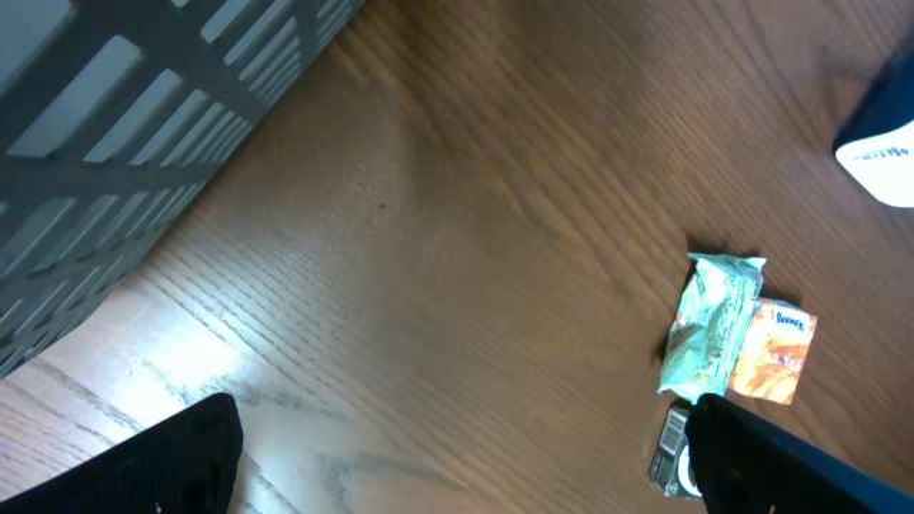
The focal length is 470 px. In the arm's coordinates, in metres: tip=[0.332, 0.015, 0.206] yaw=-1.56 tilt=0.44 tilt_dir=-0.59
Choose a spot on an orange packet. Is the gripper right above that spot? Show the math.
Orange packet: at (779, 336)
Going straight down, the gripper lands at: (374, 277)
Error right in the image: about 0.298 m
Error up in the image: about -0.049 m
Image right, in the arm's axes = (cos(yaw), sin(yaw)) = (cos(-1.56), sin(-1.56)) = (0.011, -1.000)
Image up, in the arm's axes = (-sin(yaw), cos(yaw)) = (1.000, 0.011)
Move = error right * image right + error up * image up = 0.298 * (0.011, -1.000) + (-0.049) * (1.000, 0.011) = (-0.046, -0.299) m
Target = tip + move = (0.332, 0.015) + (-0.046, -0.299) = (0.286, -0.284) m
Length of the move = sqrt((-0.046)^2 + (-0.299)^2) = 0.303 m
Lined up (within 0.02 m)? 0.303 >= 0.02, so no
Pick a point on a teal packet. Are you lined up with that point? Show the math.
Teal packet: at (719, 299)
Going straight down, the gripper lands at: (374, 277)
Error right in the image: about 0.240 m
Error up in the image: about -0.019 m
Image right, in the arm's axes = (cos(yaw), sin(yaw)) = (cos(-1.56), sin(-1.56)) = (0.011, -1.000)
Image up, in the arm's axes = (-sin(yaw), cos(yaw)) = (1.000, 0.011)
Move = error right * image right + error up * image up = 0.240 * (0.011, -1.000) + (-0.019) * (1.000, 0.011) = (-0.016, -0.240) m
Target = tip + move = (0.332, 0.015) + (-0.016, -0.240) = (0.316, -0.225) m
Length of the move = sqrt((-0.016)^2 + (-0.240)^2) = 0.241 m
Lined up (within 0.02 m)? 0.241 >= 0.02, so no
